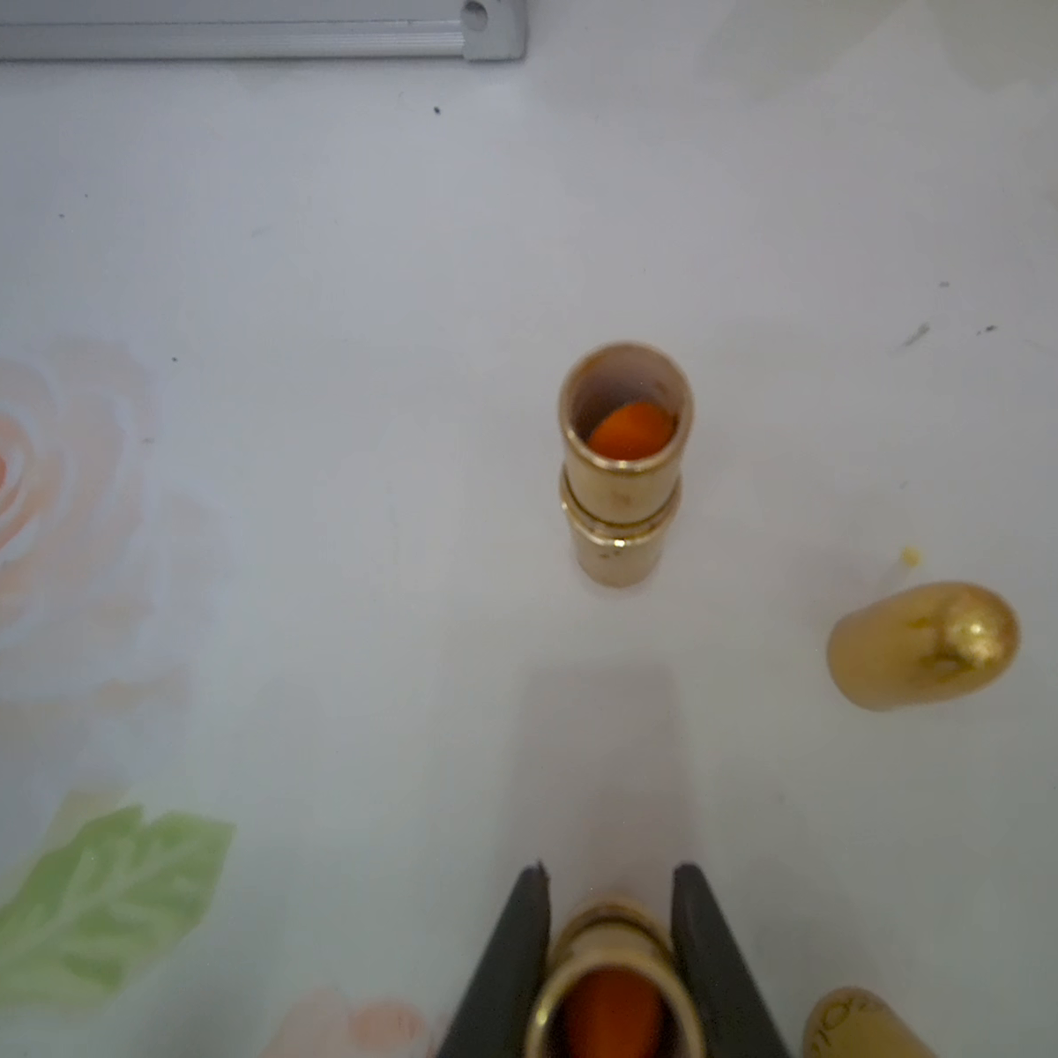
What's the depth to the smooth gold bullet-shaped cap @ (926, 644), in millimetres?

93 mm.

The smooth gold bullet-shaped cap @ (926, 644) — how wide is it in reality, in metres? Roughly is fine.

0.02 m.

